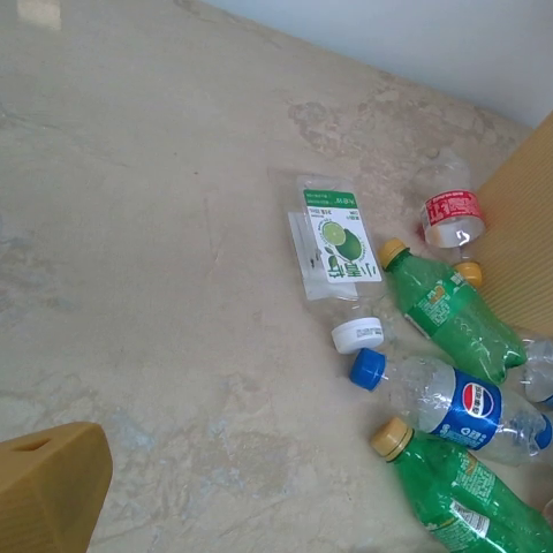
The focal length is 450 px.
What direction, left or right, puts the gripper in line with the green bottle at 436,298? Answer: Right.
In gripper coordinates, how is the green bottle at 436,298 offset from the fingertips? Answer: 9.4 centimeters to the right, 12.0 centimeters down, 27.4 centimeters forward.
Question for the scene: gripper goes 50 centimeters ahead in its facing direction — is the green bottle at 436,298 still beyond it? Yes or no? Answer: No.
